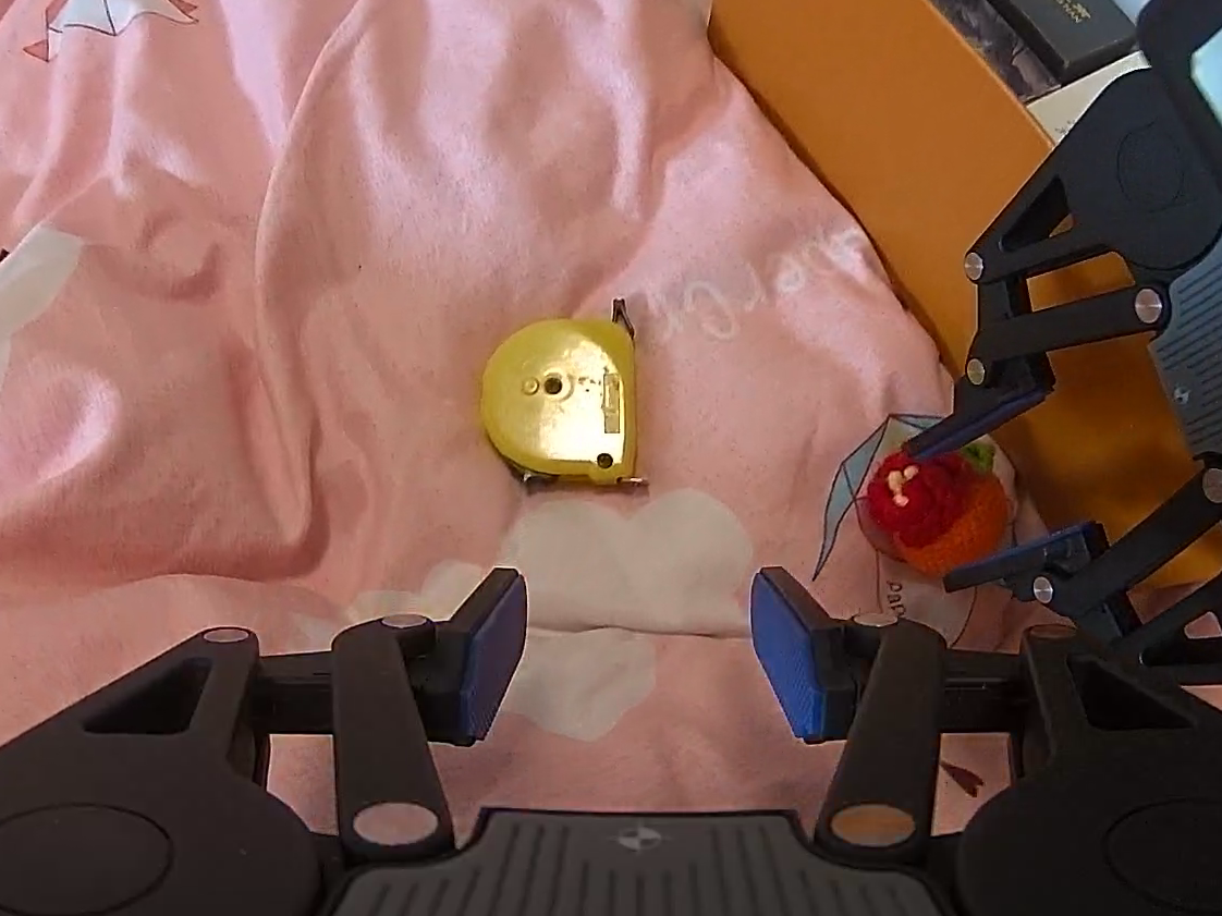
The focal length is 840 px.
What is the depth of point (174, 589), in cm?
18.9
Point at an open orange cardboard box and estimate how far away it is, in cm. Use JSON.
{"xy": [864, 104], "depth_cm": 27.6}
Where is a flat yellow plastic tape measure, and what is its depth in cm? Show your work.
Location: (564, 414)
Opposite edges: (556, 318), (560, 479)
Apparent span = √((560 − 556)² + (479 − 318)²) = 161 px
True span ≈ 5.3 cm
Distance from the camera = focal length × true span / apparent span = 840 × 5.3 / 161 = 27.7 cm
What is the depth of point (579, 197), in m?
0.294
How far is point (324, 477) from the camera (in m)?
0.251
